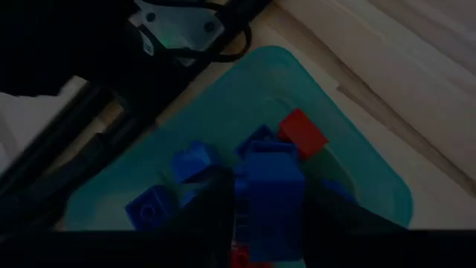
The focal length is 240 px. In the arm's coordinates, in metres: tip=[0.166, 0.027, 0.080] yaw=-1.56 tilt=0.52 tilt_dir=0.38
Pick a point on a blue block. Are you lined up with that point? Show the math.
Blue block: at (271, 182)
Going straight down, the gripper lands at: (261, 178)
Error right in the picture ≈ 0.007 m
Error up in the picture ≈ -0.001 m
Picture right, in the arm's axes = (cos(yaw), sin(yaw)) = (cos(-1.56), sin(-1.56)) = (0.011, -1.000)
Picture up, in the arm's axes = (-sin(yaw), cos(yaw)) = (1.000, 0.011)
Move = error right × picture right + error up × picture up = 0.007 × (0.011, -1.000) + (-0.001) × (1.000, 0.011) = (-0.001, -0.007) m
New position = tip + move = (0.166, 0.027) + (-0.001, -0.007) = (0.165, 0.020) m
Length of the move = √((-0.001)² + (-0.007)²) = 0.007 m
Lined up (within 0.02 m)? 0.007 < 0.02, so yes
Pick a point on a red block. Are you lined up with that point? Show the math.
Red block: at (303, 133)
Going straight down, the gripper lands at: (261, 178)
Error right in the picture ≈ 0.022 m
Error up in the picture ≈ 0.028 m
Picture right, in the arm's axes = (cos(yaw), sin(yaw)) = (cos(-1.56), sin(-1.56)) = (0.011, -1.000)
Picture up, in the arm's axes = (-sin(yaw), cos(yaw)) = (1.000, 0.011)
Move = error right × picture right + error up × picture up = 0.022 × (0.011, -1.000) + 0.028 × (1.000, 0.011) = (0.028, -0.022) m
New position = tip + move = (0.166, 0.027) + (0.028, -0.022) = (0.194, 0.005) m
Length of the move = √(0.028² + (-0.022)²) = 0.036 m
Lined up (within 0.02 m)? 0.036 ≥ 0.02, so no
